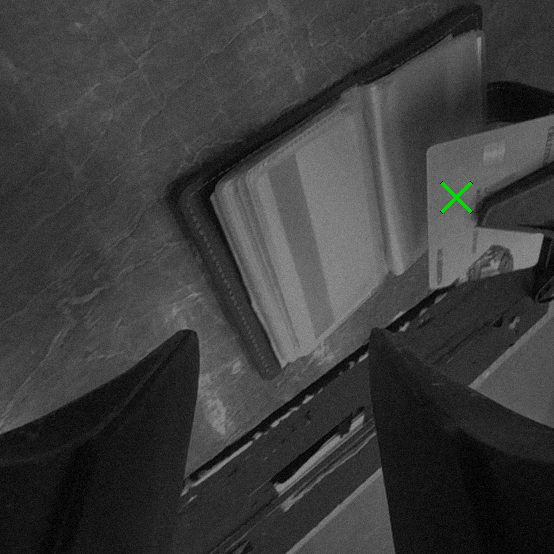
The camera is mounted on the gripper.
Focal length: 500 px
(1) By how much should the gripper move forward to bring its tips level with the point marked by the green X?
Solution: 7.1 centimeters
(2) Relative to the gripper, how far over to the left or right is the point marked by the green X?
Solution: 7.0 centimeters to the right
